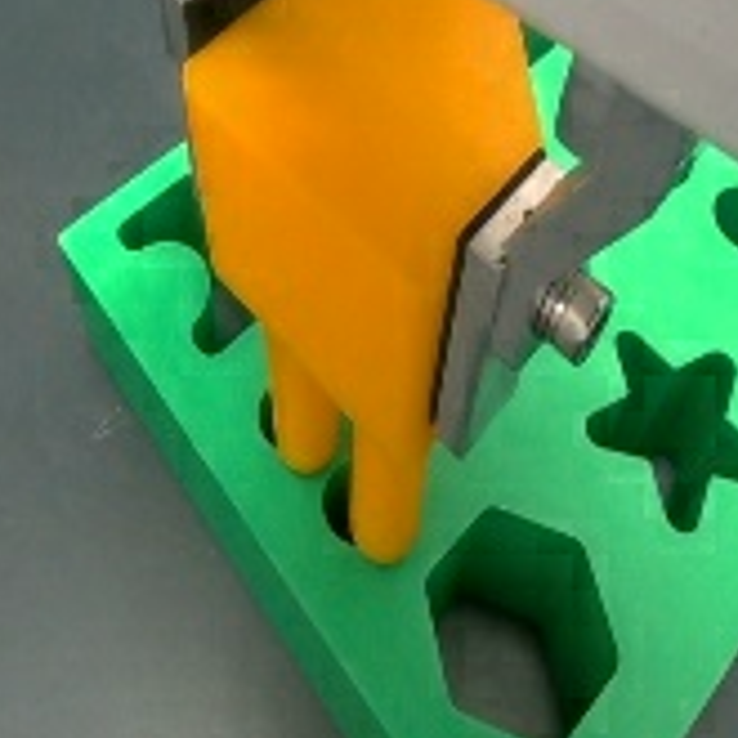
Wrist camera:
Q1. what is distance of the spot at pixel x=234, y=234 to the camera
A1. around 159 mm

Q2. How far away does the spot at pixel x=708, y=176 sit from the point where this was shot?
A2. around 280 mm

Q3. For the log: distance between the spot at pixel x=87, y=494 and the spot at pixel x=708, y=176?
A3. around 256 mm

